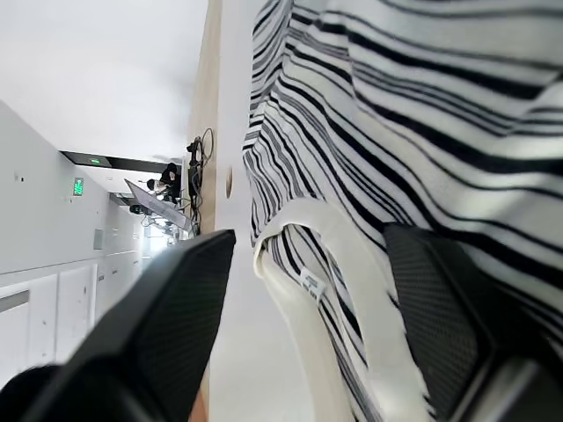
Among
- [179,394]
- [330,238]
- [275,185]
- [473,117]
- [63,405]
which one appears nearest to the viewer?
[63,405]

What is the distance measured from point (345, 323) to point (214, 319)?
7.8 centimetres

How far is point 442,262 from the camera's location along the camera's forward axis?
0.216 ft

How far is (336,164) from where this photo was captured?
14.3 cm

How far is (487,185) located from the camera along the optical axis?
85 mm

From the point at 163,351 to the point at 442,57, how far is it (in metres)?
0.13

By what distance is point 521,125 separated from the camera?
0.259 feet

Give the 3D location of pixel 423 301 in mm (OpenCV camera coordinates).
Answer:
(36, 21, 73)

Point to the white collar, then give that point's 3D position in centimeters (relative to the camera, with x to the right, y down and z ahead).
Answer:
(356,281), at (3.0, 2.6, 12.2)

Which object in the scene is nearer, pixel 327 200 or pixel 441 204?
pixel 441 204

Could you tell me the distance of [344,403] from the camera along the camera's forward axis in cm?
14.8

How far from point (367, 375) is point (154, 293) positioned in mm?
114

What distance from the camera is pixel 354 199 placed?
0.421 ft

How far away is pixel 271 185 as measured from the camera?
217mm

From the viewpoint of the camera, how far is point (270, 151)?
232 mm

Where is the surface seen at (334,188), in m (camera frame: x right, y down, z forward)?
(0.023, -0.020, 0.143)

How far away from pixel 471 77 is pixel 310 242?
106mm

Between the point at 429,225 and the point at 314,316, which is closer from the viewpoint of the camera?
the point at 429,225
